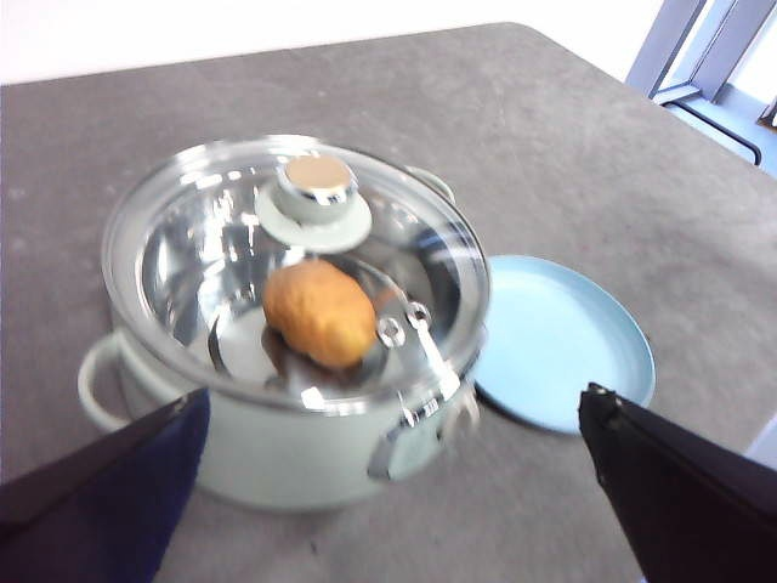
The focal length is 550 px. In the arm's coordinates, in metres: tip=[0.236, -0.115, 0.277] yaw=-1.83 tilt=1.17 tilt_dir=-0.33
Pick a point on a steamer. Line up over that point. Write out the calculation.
Steamer: at (278, 450)
Spot straight below the gripper: below the image
Offset right in the image ≈ -0.037 m
Offset up in the image ≈ 0.082 m
Image right, in the arm's axes = (cos(yaw), sin(yaw)) = (cos(-1.83), sin(-1.83)) = (-0.256, -0.967)
Image up, in the arm's axes = (-sin(yaw), cos(yaw)) = (0.967, -0.256)
Move = offset right * image right + offset up * image up = -0.037 * (-0.256, -0.967) + 0.082 * (0.967, -0.256) = (0.089, 0.015) m
New position = tip + move = (0.236, -0.115) + (0.089, 0.015) = (0.325, -0.100) m
Length of the move = sqrt(0.089^2 + 0.015^2) = 0.090 m
Lined up before moving (within 0.02 m)? 0.090 >= 0.02, so no
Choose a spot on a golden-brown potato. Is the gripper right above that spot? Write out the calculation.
Golden-brown potato: at (318, 313)
Spot straight below the gripper: below the image
Offset right in the image ≈ -0.026 m
Offset up in the image ≈ 0.178 m
Image right, in the arm's axes = (cos(yaw), sin(yaw)) = (cos(-1.83), sin(-1.83)) = (-0.256, -0.967)
Image up, in the arm's axes = (-sin(yaw), cos(yaw)) = (0.967, -0.256)
Move = offset right * image right + offset up * image up = -0.026 * (-0.256, -0.967) + 0.178 * (0.967, -0.256) = (0.179, -0.020) m
New position = tip + move = (0.236, -0.115) + (0.179, -0.020) = (0.415, -0.135) m
Length of the move = sqrt(0.179^2 + (-0.020)^2) = 0.180 m
Lined up (within 0.02 m)? 0.180 >= 0.02, so no
